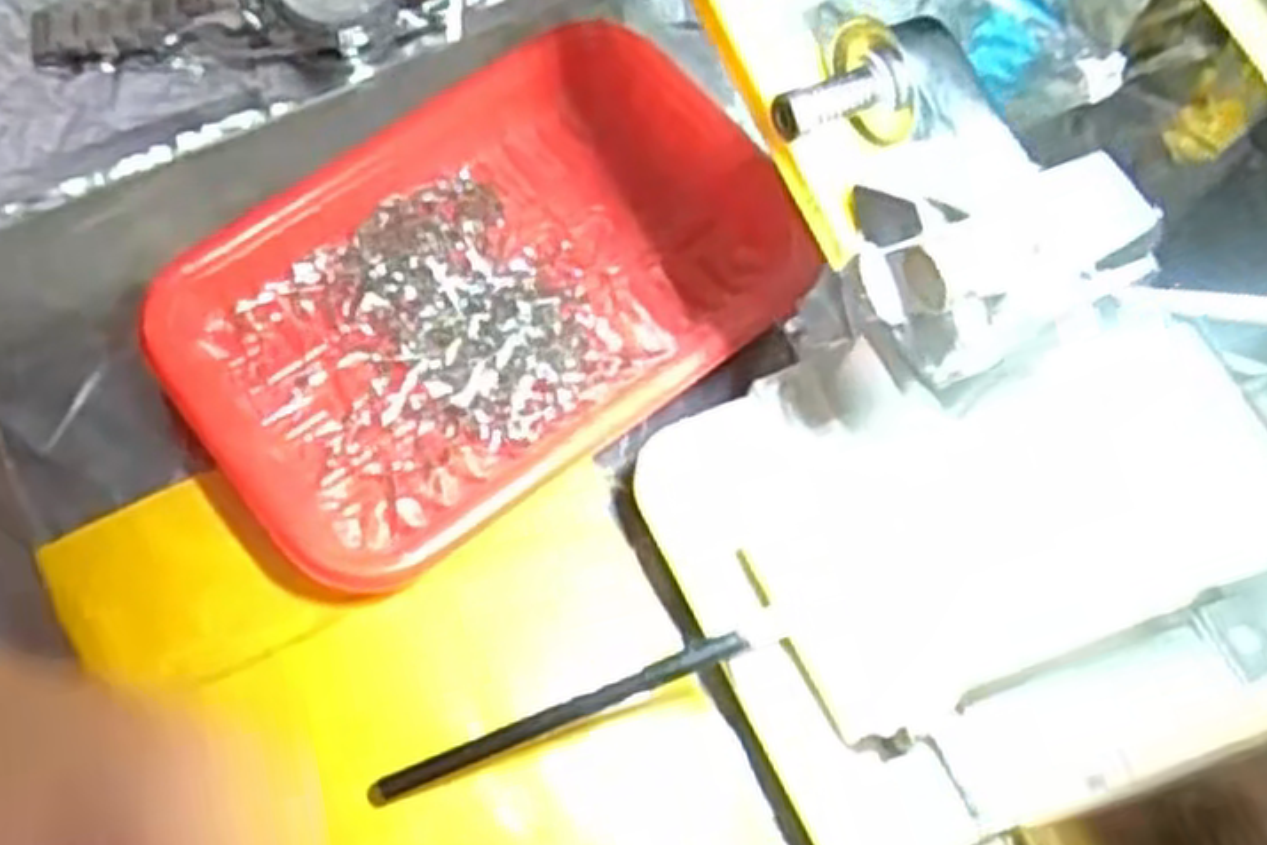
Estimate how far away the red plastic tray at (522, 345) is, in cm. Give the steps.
Edge pixels: (229, 488), (751, 134)
Actual size ≈ 17.0 cm
Size in pixels = √((751 − 229)² + (488 − 134)²) = 631 px
Focal length ≈ 1270 px
Distance = focal length × actual size / size in pixels = 1270 × 17.0 / 631 = 34.2 cm
